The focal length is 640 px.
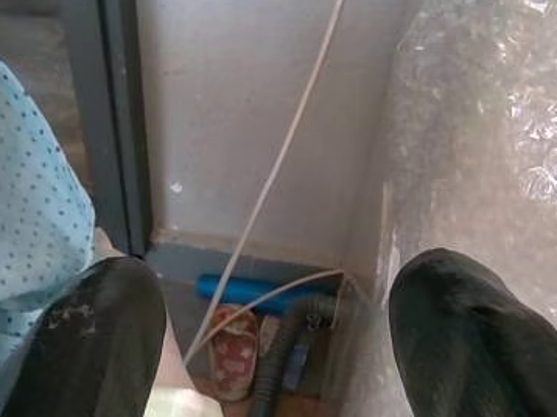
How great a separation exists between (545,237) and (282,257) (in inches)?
28.49

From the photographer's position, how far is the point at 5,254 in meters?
0.20

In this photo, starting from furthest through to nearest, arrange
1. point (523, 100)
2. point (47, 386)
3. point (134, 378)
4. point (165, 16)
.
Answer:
point (165, 16), point (523, 100), point (134, 378), point (47, 386)

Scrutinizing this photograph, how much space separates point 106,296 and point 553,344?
0.178 feet

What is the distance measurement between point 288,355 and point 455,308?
86.9 centimetres

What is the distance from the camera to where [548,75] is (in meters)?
0.19

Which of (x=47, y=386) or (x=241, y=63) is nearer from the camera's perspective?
(x=47, y=386)

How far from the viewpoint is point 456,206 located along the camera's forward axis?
0.23m

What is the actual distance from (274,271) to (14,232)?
74.3 cm

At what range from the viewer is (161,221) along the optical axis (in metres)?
0.93

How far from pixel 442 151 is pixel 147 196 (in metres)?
0.69

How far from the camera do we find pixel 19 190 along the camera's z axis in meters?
0.21

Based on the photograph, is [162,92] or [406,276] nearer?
[406,276]

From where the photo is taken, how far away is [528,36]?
0.19 m

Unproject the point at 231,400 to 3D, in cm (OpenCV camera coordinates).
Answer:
(-6.8, 27.5, 88.4)

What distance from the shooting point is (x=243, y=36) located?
2.494ft

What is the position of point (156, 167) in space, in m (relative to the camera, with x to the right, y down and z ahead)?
(-0.173, -0.057, 0.885)

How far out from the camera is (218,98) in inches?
32.18

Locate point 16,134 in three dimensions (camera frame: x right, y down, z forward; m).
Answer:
(-0.093, -0.026, 0.219)

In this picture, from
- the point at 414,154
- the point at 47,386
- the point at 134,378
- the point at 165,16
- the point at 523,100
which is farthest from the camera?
the point at 165,16

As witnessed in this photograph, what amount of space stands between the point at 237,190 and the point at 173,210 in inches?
4.21

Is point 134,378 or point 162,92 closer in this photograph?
point 134,378

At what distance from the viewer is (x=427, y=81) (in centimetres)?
23.4
